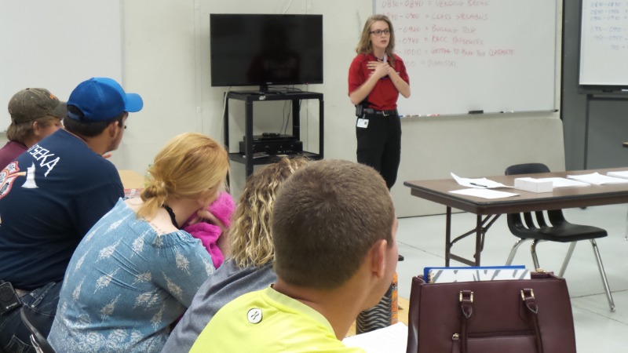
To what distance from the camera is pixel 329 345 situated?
1076 millimetres

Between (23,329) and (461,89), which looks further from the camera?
(461,89)

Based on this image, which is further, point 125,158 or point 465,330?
point 125,158

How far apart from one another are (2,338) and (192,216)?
2.44 ft

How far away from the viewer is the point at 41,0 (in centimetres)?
526

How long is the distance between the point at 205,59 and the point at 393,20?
170 cm

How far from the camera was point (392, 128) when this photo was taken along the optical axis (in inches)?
208

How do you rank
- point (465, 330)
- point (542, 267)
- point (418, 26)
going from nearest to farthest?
point (465, 330) → point (542, 267) → point (418, 26)

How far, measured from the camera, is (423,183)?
4.25 m

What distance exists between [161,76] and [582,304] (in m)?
3.48

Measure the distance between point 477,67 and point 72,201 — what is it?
5100 mm

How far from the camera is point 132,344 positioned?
2023 millimetres

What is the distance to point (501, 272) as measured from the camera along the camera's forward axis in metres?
1.92

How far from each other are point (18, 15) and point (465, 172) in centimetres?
415

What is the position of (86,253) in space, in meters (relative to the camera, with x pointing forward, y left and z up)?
(2.02, 0.63, -0.21)

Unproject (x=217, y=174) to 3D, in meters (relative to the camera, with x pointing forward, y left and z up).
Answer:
(2.13, 0.28, 0.01)

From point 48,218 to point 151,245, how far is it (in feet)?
2.29

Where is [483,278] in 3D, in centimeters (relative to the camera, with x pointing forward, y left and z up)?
(192, -44, -27)

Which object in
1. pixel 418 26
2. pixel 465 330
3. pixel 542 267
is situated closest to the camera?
pixel 465 330

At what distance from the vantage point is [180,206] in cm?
215

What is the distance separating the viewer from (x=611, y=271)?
505 centimetres

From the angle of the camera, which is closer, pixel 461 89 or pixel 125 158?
pixel 125 158

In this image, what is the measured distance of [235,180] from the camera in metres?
6.21
